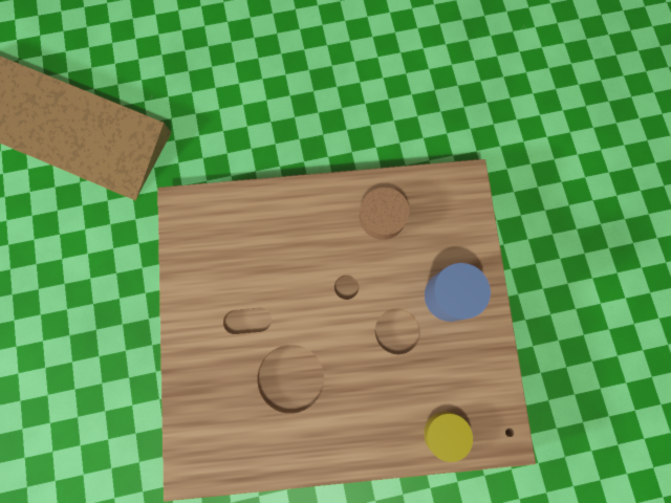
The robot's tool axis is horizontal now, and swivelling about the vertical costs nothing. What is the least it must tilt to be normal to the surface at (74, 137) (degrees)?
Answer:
74
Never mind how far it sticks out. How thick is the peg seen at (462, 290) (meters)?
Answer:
0.03
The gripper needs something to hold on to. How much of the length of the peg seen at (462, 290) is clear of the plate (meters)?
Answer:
0.03
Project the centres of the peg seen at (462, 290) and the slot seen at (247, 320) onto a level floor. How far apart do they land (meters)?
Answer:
0.11
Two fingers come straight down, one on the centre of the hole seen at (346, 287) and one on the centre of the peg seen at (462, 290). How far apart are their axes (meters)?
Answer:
0.06
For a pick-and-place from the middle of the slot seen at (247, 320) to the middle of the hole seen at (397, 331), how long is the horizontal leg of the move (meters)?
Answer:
0.08
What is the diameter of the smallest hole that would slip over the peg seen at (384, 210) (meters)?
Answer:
0.03
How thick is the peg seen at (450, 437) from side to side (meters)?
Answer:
0.02
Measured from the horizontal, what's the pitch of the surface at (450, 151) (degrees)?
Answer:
0
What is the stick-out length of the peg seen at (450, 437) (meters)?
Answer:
0.01
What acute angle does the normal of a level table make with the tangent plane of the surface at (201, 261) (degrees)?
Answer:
90
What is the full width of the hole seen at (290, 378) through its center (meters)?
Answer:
0.04
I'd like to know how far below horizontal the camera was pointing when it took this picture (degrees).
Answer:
79
